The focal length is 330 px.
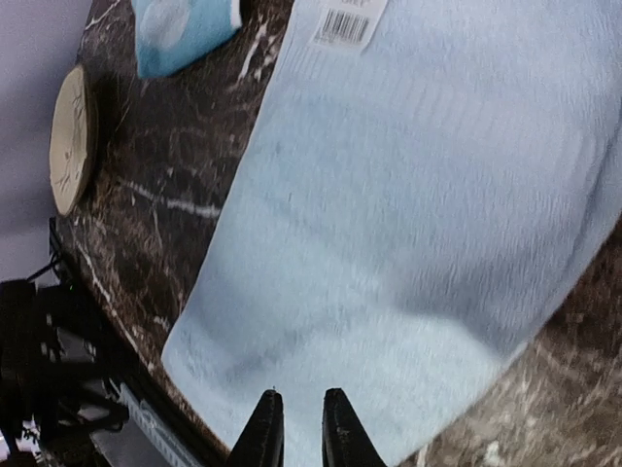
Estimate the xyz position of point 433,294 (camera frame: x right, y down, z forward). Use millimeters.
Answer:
(59, 27, 139)

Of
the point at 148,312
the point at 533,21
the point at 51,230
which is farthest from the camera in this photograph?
the point at 51,230

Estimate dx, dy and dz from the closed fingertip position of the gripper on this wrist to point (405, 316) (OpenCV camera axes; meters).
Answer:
(0.048, -0.014, 0.054)

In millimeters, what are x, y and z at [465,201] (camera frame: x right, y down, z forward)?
(68, -13, 127)

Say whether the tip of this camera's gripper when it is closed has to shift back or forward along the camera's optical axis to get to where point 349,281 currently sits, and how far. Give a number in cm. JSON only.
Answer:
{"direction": "forward", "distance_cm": 6.9}

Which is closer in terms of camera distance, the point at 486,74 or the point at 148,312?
the point at 486,74

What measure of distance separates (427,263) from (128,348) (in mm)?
348

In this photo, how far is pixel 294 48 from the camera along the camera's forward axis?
6.58 inches

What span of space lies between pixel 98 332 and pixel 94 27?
0.43 metres

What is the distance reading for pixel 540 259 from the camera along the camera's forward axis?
0.11 m

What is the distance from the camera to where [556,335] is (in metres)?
0.11

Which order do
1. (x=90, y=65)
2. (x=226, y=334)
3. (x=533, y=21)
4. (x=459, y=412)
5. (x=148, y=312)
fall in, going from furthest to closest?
(x=90, y=65), (x=148, y=312), (x=226, y=334), (x=459, y=412), (x=533, y=21)

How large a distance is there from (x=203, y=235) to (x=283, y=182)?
0.08 meters

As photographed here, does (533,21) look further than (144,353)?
No

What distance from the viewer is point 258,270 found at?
0.645ft

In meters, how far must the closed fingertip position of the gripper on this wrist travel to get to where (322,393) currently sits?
0.09

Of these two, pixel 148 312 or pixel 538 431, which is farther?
pixel 148 312

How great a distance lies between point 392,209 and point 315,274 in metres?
0.05

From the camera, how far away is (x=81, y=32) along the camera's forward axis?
15.31 inches

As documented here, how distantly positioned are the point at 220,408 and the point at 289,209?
0.17 metres

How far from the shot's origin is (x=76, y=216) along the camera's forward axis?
0.40m

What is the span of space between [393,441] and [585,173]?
161 mm

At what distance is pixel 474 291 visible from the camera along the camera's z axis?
0.13 m

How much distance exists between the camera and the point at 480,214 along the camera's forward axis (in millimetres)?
124

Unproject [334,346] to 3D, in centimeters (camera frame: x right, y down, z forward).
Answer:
(1.8, 6.0, 17.1)

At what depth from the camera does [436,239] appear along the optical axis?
0.447 ft

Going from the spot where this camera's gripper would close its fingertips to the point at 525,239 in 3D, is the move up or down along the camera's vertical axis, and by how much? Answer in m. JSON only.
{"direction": "up", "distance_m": 0.050}
